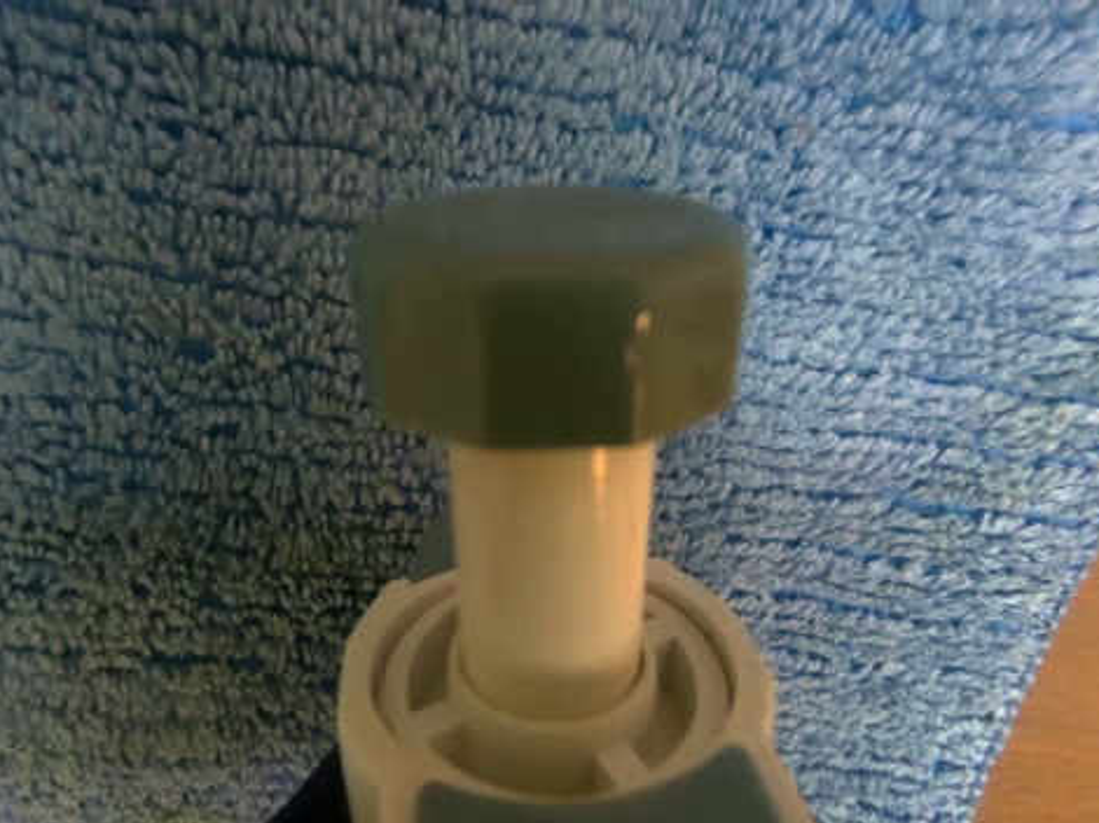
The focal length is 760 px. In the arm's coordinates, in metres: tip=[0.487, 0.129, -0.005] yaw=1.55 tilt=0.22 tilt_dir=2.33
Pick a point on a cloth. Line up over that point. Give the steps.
Cloth: pixel (71, 351)
Going straight down, the gripper lands at: (520, 703)
Error right in the picture ~ -0.043 m
Error up in the picture ~ 0.048 m
Picture right, in the arm's axes = (cos(yaw), sin(yaw)) = (cos(1.55), sin(1.55)) = (0.021, 1.000)
Picture up, in the arm's axes = (-sin(yaw), cos(yaw)) = (-1.000, 0.021)
Move = error right * picture right + error up * picture up = -0.043 * (0.021, 1.000) + 0.048 * (-1.000, 0.021) = (-0.049, -0.042) m
Goal = tip + move = (0.487, 0.129) + (-0.049, -0.042) = (0.438, 0.087) m
Distance to move = sqrt((-0.049)**2 + (-0.042)**2) = 0.065 m
Lined up before the move (within 0.02 m)? 0.065 >= 0.02, so no
